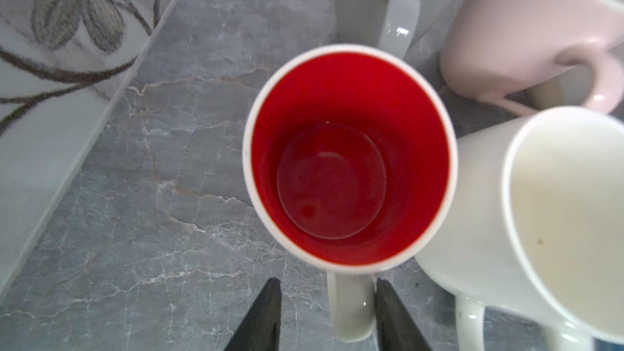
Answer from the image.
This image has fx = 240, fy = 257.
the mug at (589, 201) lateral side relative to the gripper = right
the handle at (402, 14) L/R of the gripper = right
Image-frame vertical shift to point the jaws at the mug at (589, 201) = up
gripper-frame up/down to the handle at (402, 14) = up 3.6 inches
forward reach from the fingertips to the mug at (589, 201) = 1.3 inches
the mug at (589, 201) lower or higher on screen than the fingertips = higher
